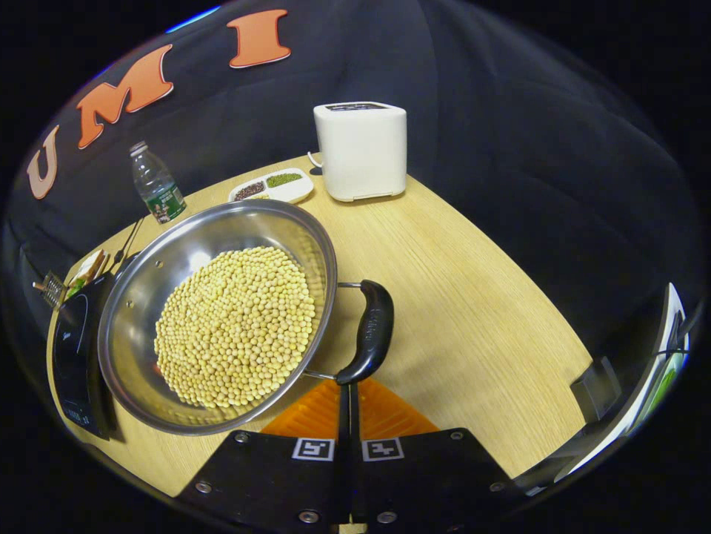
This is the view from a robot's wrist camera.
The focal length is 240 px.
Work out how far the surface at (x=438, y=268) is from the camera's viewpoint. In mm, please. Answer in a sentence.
Relative to the camera, the surface at (x=438, y=268) sits at a depth of 232 millimetres.

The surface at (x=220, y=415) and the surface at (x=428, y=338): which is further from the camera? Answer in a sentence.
Comparing how far the surface at (x=220, y=415) and the surface at (x=428, y=338) are from the camera, the farther is the surface at (x=428, y=338).

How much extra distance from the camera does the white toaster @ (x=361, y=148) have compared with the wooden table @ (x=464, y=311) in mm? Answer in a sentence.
Compared with the wooden table @ (x=464, y=311), the white toaster @ (x=361, y=148) is farther from the lens by 71 millimetres.

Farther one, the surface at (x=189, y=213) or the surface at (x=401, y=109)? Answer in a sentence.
Between the surface at (x=189, y=213) and the surface at (x=401, y=109), the object deeper in the scene is the surface at (x=189, y=213).

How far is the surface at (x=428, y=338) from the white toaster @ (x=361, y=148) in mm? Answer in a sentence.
Measured in 3D, the distance from the surface at (x=428, y=338) to the white toaster @ (x=361, y=148) is 253 millimetres.

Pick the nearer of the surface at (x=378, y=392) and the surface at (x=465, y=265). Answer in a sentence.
Measured from the camera, the closer of the surface at (x=378, y=392) and the surface at (x=465, y=265) is the surface at (x=378, y=392).

